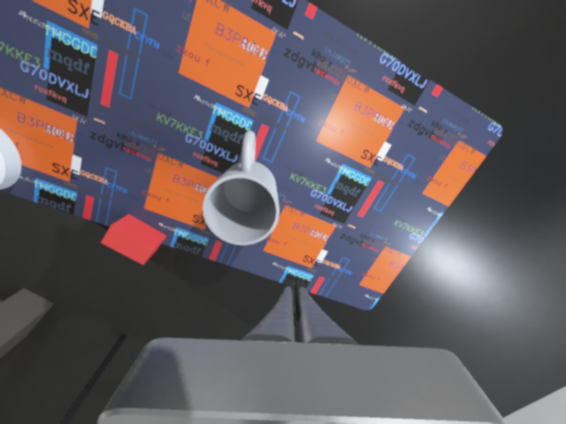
How far does the camera sit from the point at (565, 418)? Round it. Spell it out.
=> Forty-eight centimetres.
How far is the point at (113, 374) from the block seen at (133, 238)? Round it. Spell it out.
=> Two hundred thirteen centimetres.
Quick sanity check: the block seen at (133, 238) more than 52 centimetres out from the camera? Return a boolean.
=> False
